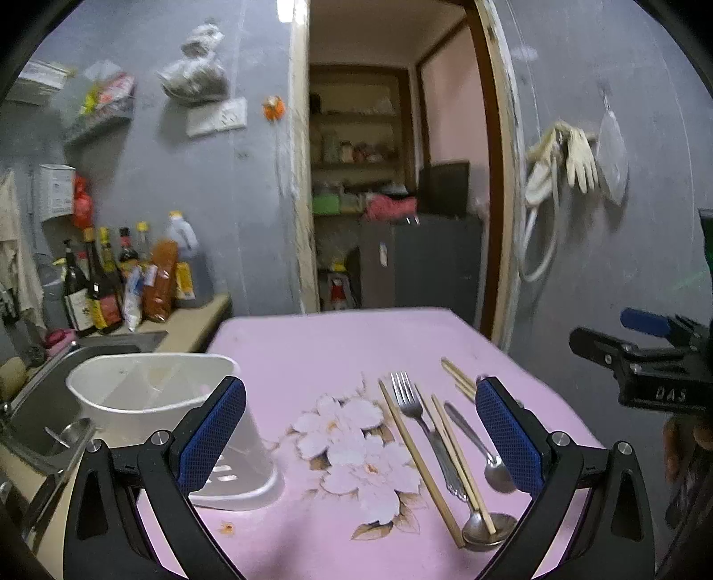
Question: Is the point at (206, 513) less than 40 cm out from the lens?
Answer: yes

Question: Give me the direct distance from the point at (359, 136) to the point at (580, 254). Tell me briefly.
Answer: About 176.9 cm.

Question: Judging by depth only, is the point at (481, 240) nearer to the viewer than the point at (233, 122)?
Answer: no

